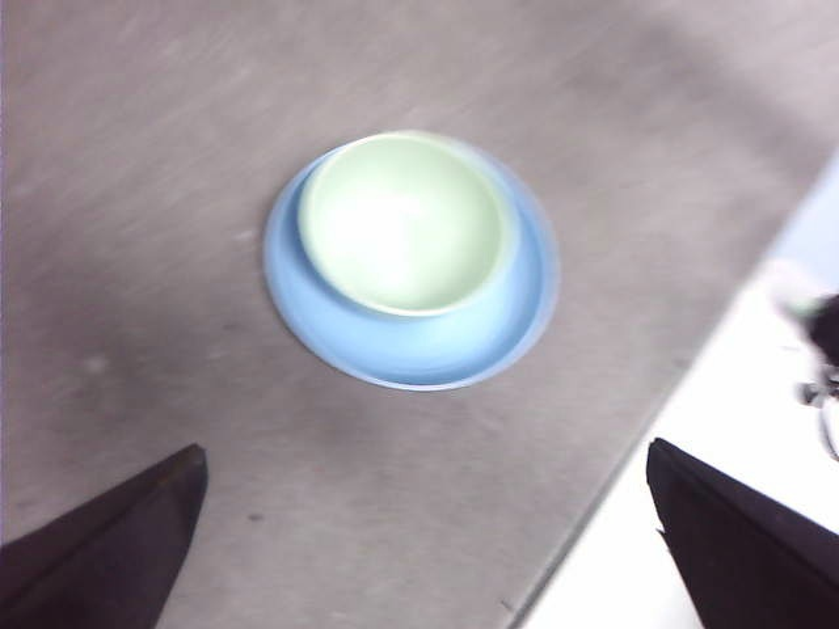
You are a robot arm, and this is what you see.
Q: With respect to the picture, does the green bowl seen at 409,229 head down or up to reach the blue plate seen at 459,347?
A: Down
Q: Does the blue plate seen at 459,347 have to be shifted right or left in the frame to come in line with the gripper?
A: Left
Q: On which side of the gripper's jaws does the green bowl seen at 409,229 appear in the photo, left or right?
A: Left
